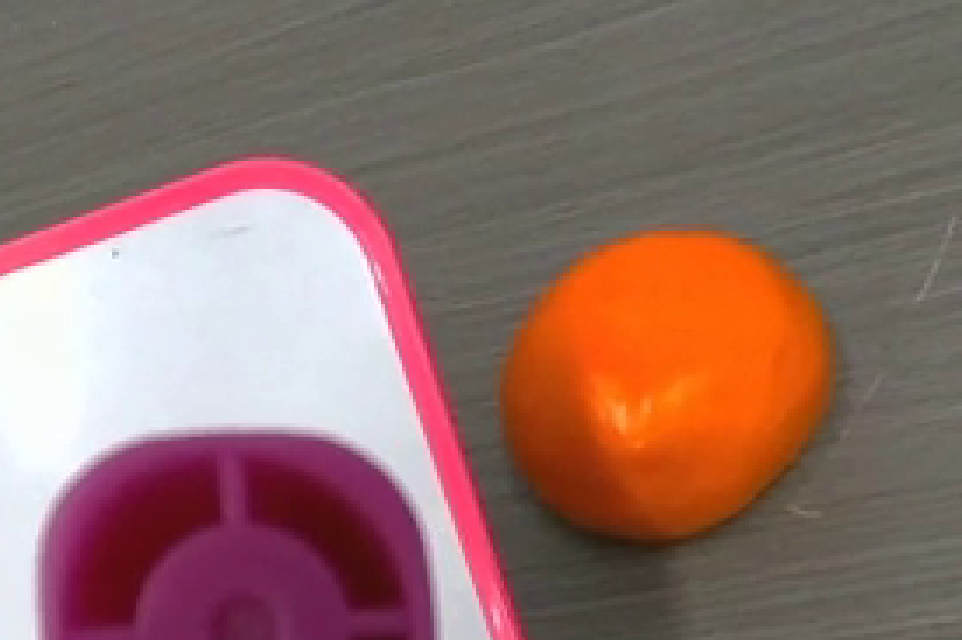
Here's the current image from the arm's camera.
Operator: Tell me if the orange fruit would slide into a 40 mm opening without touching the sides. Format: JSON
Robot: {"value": false}
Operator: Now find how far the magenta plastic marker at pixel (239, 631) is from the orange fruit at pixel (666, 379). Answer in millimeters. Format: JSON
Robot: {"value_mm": 277}
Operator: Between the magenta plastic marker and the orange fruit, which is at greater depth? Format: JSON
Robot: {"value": "orange fruit"}
